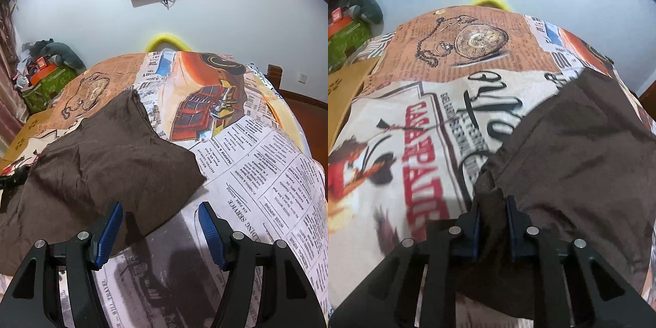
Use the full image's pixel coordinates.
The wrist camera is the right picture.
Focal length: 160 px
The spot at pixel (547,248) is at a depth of 6.2 cm.
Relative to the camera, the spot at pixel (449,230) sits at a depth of 7.6 cm.
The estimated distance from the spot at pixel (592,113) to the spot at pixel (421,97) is 26.8 cm.
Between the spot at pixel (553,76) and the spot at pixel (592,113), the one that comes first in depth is the spot at pixel (592,113).
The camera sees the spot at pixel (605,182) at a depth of 12.1 cm.
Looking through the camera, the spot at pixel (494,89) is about 20.8 cm away.
